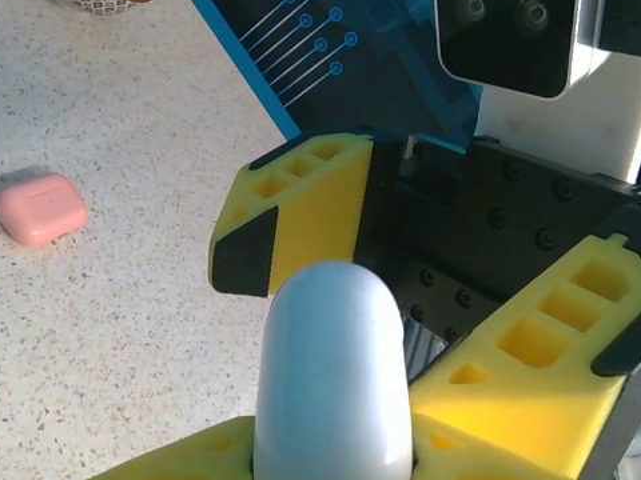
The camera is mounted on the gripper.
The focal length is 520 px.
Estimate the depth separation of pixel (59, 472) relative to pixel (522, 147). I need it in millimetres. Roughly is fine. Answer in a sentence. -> Relative to the camera, pixel (59, 472) is deeper than pixel (522, 147) by 137 mm.
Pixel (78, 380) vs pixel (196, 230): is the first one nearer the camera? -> Yes.
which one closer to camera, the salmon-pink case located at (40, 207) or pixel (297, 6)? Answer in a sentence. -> Comparing the salmon-pink case located at (40, 207) and pixel (297, 6), the smaller distance from the camera belongs to the salmon-pink case located at (40, 207).
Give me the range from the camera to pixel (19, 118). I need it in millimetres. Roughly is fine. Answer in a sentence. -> Along the camera's viewing axis, pixel (19, 118) is 391 mm out.
